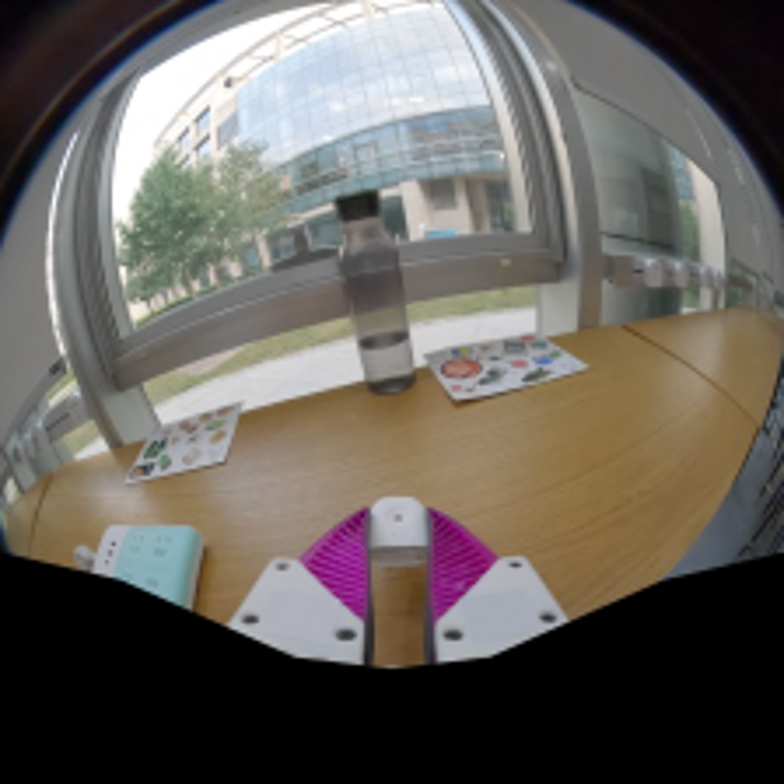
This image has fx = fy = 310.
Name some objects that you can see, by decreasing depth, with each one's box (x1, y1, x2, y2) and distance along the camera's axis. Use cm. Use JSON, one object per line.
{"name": "sticker sheet", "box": [424, 336, 588, 399], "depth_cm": 40.8}
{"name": "sticker sheet", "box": [126, 402, 242, 483], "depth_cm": 37.4}
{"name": "clear water bottle", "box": [336, 192, 416, 396], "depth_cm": 32.1}

